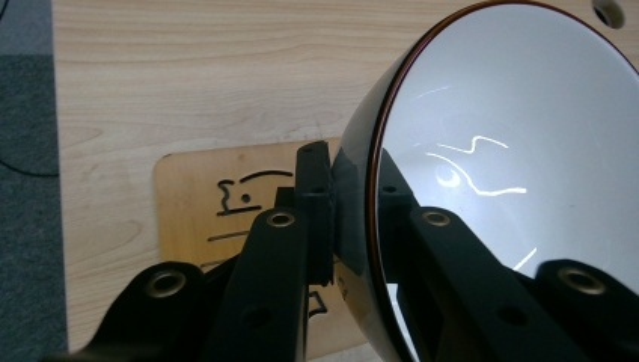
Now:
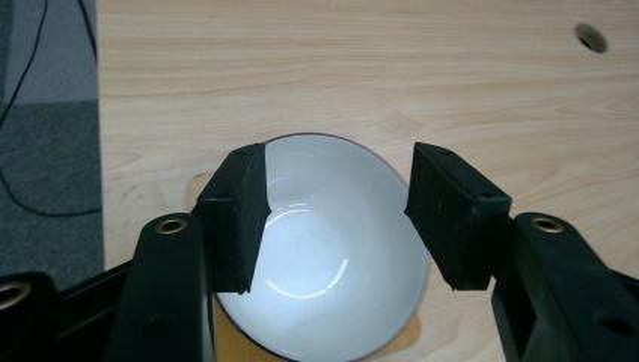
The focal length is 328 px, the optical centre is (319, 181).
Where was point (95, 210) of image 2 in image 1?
hidden
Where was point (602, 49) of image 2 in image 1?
[618, 24]
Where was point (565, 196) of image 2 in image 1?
hidden
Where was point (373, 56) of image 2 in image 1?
[366, 24]
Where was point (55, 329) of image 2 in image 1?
on the gripper
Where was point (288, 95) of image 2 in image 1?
[269, 67]
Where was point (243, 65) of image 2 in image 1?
[220, 31]
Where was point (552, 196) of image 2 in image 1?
hidden
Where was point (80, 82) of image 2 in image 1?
hidden
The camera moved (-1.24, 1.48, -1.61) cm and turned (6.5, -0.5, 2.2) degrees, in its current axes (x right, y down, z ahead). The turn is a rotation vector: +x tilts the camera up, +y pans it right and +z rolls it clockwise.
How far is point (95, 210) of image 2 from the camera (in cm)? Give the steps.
Same point in image 1: hidden, so can't triangulate
Depth ~ 80.4 cm
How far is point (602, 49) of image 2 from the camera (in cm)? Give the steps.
Same point in image 1: (618, 24)
Lens distortion: small
Without the rotation = (618, 24) rotated by (-6.5, 0.5, -2.2) degrees = (603, 56)
Disparity in y = 56 - 49 = 7 px, too small to triangulate
Depth ~ 41.4 cm
